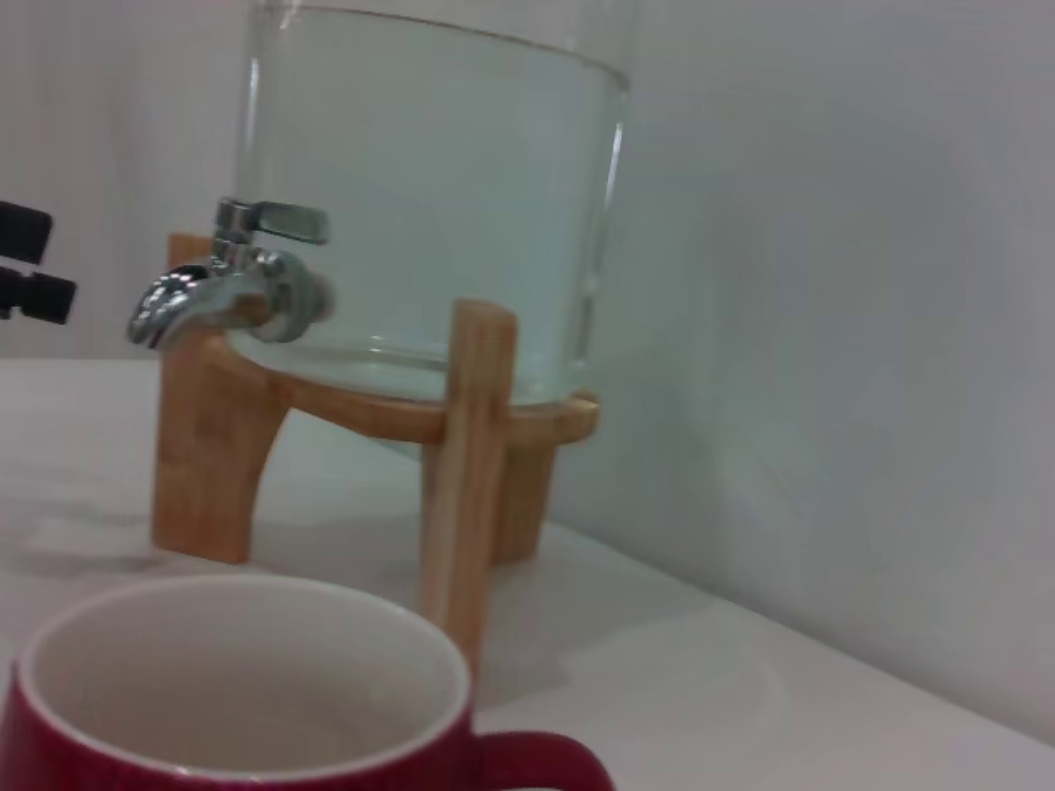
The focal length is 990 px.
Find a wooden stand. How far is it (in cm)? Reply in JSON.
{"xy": [488, 452], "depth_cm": 33.5}
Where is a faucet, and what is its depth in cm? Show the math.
Pixel: (254, 289)
Edges: (225, 198), (228, 327)
Size in pixels = sqrt((228 - 225)**2 + (327 - 198)**2) = 129 px
Physical size ~ 4.3 cm
Depth = focal length * physical size / size in pixels = 990 * 4.3 / 129 = 33.0 cm
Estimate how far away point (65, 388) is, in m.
0.716
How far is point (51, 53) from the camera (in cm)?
108.7
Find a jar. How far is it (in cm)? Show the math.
Pixel: (452, 127)
Edges: (235, 185), (608, 203)
Size in pixels = sqrt((608 - 235)**2 + (203 - 185)**2) = 373 px
Physical size ~ 14.6 cm
Depth = focal length * physical size / size in pixels = 990 * 14.6 / 373 = 38.8 cm
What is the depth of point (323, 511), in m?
0.545
